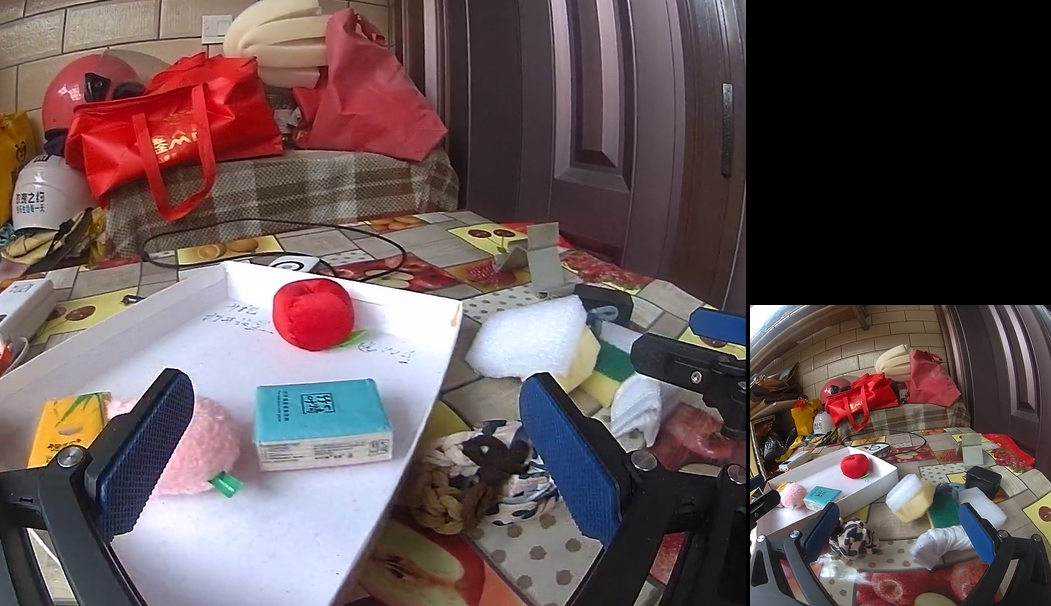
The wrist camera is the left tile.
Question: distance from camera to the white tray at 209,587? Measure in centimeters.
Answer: about 13.1 centimeters

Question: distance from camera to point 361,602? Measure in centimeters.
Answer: about 13.5 centimeters

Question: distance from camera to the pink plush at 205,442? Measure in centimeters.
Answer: about 17.5 centimeters

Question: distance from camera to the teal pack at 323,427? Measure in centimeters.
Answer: about 19.9 centimeters

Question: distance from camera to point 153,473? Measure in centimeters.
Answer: about 8.0 centimeters

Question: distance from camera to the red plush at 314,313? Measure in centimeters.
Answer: about 29.7 centimeters

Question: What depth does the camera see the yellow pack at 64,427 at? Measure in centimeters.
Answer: about 16.5 centimeters

